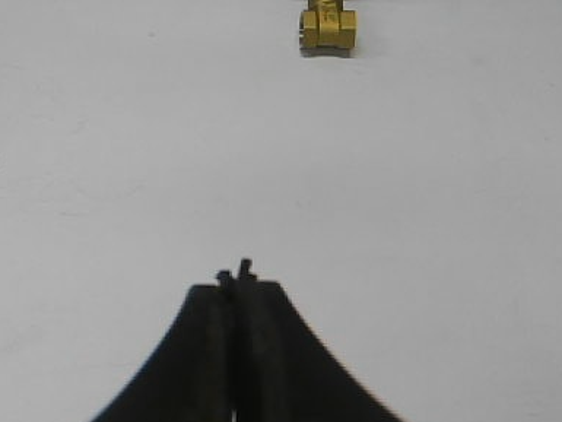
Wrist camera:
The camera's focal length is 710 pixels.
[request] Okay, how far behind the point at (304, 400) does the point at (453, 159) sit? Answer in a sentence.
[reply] The point at (453, 159) is 34.3 centimetres farther back.
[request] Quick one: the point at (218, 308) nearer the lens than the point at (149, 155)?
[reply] yes
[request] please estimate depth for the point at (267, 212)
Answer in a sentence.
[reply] I'd estimate 39.6 centimetres.
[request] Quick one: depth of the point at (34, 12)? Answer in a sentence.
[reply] It's 47.4 centimetres away.
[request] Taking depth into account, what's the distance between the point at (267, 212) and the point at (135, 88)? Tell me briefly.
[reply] Somewhere around 12.4 centimetres.
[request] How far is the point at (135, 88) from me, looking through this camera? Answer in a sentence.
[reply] It's about 44.2 centimetres away.
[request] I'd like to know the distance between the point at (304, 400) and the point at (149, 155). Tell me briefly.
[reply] Close to 34.2 centimetres.
